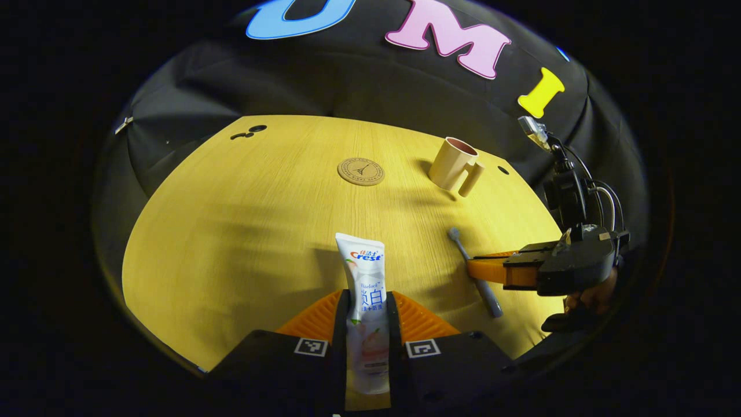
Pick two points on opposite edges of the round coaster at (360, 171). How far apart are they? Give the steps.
Real span ≈ 8.8 cm
Opposite edges: (337, 172), (384, 172)
Span in pixels = 384 − 337 = 47 px
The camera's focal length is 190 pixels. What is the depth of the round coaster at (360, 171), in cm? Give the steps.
Distance = focal length × real span ÷ span in pixels = 190 × 8.8 ÷ 47 = 35.6 cm
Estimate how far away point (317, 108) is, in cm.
46.1
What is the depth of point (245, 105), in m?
0.384
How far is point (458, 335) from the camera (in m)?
0.065
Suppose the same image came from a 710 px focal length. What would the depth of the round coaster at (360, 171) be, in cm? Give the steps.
Distance = focal length × real span ÷ span in pixels = 710 × 8.8 ÷ 47 = 132.9 cm
